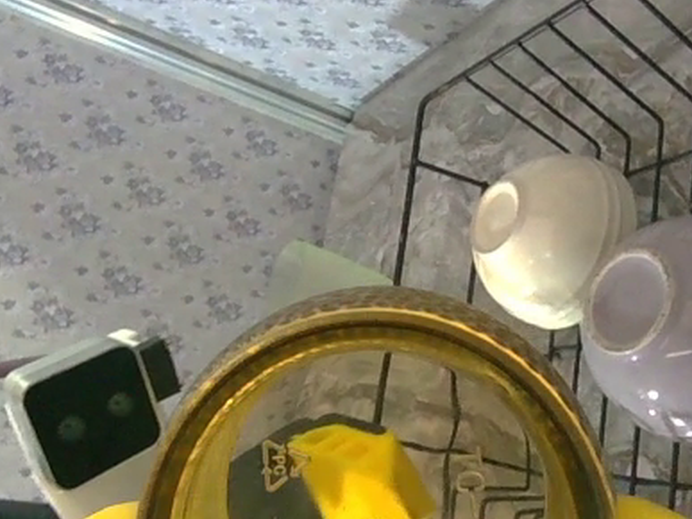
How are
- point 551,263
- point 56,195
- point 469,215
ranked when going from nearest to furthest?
point 551,263, point 469,215, point 56,195

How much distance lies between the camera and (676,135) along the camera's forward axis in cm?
43.7

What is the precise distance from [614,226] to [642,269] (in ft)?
0.302

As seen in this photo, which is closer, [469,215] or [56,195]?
[469,215]

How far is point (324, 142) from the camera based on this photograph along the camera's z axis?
3.298 feet

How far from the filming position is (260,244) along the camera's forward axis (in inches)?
36.78

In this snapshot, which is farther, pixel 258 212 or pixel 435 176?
pixel 258 212

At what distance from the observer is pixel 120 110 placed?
2.883ft

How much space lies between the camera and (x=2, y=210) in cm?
79.8

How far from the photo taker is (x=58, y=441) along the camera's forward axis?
233mm

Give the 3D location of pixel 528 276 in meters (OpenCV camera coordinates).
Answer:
(0.109, 0.010, 0.414)

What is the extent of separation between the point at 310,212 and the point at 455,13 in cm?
34.6

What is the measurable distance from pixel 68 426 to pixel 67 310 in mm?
619

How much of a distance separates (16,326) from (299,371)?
0.793m

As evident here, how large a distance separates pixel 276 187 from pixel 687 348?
0.722 meters

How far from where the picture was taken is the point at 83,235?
0.834 metres

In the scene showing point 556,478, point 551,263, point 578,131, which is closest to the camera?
point 556,478

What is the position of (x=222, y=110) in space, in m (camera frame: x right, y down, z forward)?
(-0.163, -0.198, 0.941)

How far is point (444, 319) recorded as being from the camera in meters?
0.074

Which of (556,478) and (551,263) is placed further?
(551,263)

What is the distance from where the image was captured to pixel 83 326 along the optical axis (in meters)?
0.816

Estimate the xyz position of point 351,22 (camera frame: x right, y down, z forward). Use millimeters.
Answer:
(7, -266, 795)

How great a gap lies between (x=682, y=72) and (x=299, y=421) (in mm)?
447
